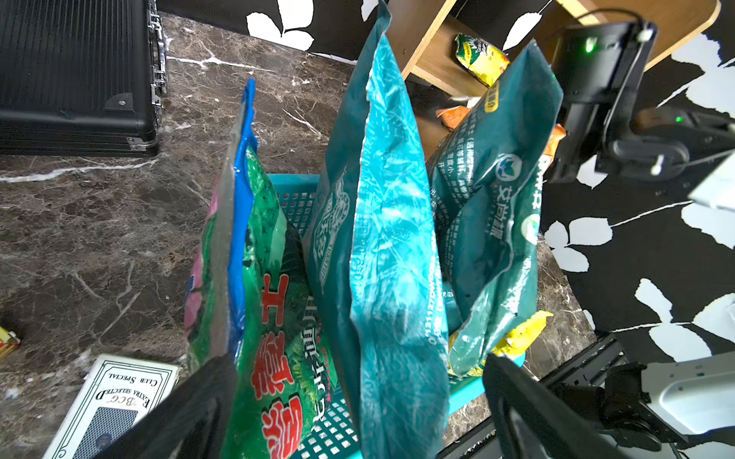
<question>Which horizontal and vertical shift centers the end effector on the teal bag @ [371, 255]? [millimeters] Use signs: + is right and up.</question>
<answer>[5, 24]</answer>
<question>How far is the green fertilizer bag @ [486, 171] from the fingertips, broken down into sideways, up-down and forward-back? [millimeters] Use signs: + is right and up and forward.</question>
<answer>[92, 34, 123]</answer>
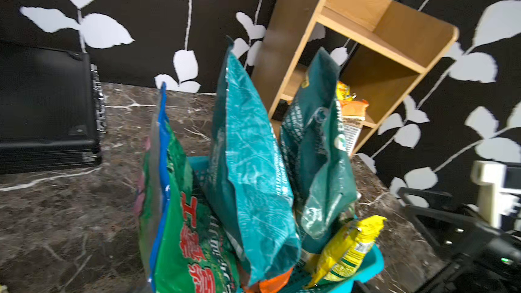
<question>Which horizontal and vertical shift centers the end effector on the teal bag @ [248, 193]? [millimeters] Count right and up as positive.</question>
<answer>[-3, 13]</answer>
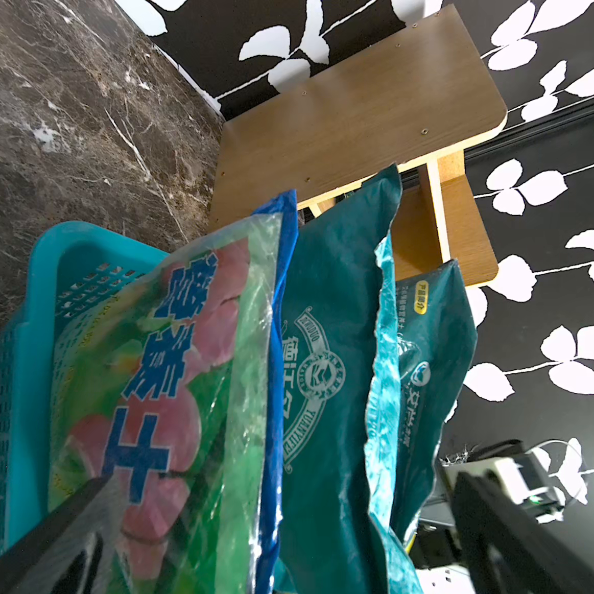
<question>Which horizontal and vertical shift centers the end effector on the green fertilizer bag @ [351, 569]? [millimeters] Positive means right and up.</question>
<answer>[23, -53]</answer>
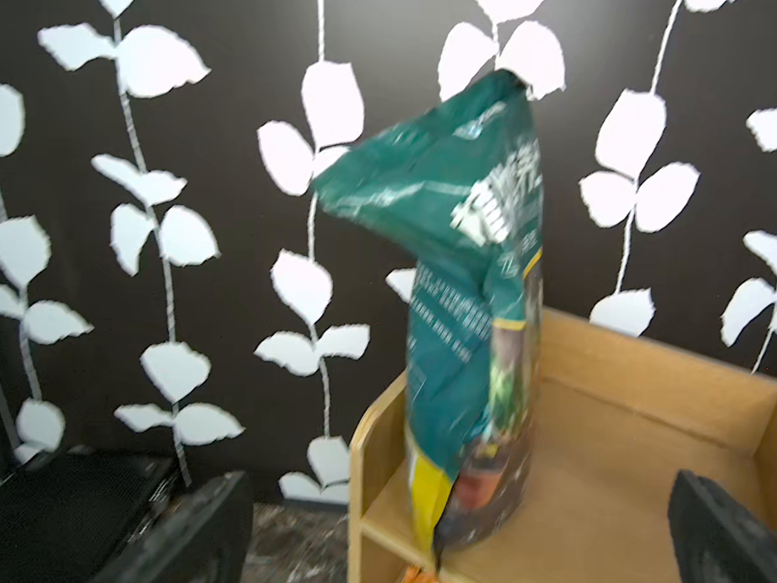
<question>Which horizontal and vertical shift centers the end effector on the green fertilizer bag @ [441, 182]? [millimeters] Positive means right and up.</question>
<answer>[-9, 14]</answer>
